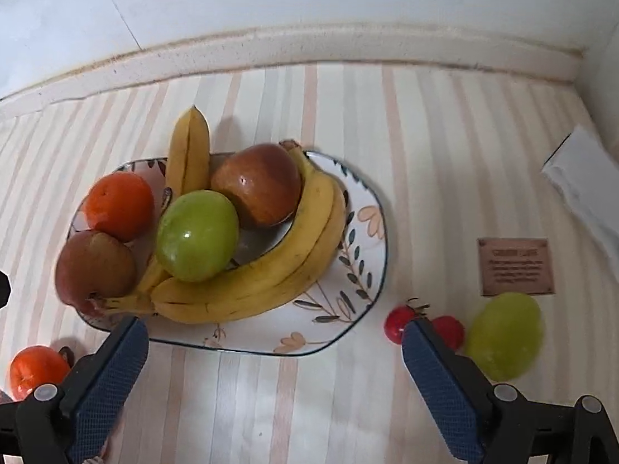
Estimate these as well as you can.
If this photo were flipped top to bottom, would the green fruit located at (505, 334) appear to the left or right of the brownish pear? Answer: Right.
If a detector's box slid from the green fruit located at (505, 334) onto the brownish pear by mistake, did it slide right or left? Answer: Left.
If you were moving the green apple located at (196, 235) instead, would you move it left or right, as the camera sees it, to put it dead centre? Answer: Right.
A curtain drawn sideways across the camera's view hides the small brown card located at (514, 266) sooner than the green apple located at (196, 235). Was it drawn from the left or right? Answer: Right.
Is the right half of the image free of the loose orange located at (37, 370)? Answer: Yes.
